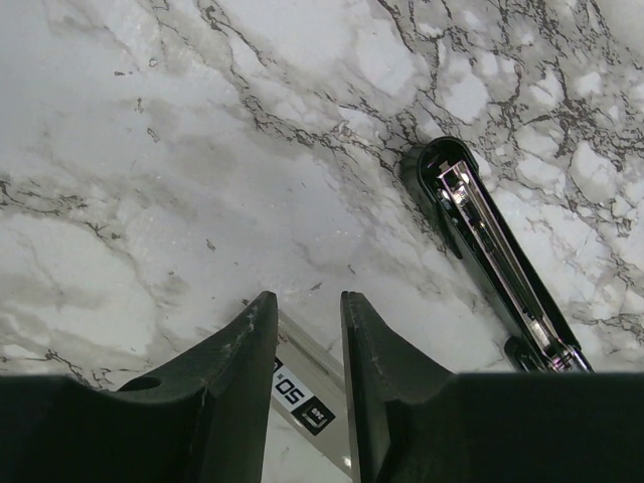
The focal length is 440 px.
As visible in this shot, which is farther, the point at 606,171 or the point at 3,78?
the point at 606,171

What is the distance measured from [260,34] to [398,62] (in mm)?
62

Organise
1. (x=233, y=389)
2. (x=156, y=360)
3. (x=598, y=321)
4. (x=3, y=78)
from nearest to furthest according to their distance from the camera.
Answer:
(x=233, y=389)
(x=3, y=78)
(x=156, y=360)
(x=598, y=321)

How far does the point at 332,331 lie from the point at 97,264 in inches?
4.62

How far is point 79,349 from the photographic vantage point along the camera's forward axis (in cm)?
20.5

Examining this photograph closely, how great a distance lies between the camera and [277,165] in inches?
7.83

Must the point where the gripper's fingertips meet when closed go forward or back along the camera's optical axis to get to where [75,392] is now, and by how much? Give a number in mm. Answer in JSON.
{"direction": "back", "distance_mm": 113}

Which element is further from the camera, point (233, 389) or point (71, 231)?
point (71, 231)

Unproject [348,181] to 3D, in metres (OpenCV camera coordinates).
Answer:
(0.013, -0.028, 0.208)

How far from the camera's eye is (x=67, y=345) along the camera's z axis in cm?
20.4

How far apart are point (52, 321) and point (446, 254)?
19.3cm

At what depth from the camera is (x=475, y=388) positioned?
0.111 feet

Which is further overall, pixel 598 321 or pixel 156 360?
pixel 598 321

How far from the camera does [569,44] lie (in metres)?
0.210

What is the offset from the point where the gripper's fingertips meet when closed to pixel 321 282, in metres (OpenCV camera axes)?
(0.003, 0.000, 0.071)

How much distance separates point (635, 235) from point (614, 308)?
0.155 ft

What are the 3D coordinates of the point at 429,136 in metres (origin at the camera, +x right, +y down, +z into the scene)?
(0.052, -0.051, 0.209)

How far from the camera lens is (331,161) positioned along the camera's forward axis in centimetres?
20.3

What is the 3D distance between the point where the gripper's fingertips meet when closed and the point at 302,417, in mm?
68

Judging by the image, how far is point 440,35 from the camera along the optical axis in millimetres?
196

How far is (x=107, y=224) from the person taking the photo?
0.629ft

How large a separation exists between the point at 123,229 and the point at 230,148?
60 millimetres

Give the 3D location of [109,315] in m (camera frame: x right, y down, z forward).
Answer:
(-0.099, 0.034, 0.204)

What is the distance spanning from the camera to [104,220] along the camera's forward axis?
191mm

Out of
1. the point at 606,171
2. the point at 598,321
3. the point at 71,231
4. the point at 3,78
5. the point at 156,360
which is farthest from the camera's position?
the point at 598,321

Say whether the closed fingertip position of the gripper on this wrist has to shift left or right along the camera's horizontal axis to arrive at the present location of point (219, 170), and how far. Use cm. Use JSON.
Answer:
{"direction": "left", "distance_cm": 4.2}

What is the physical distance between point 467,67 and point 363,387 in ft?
0.570
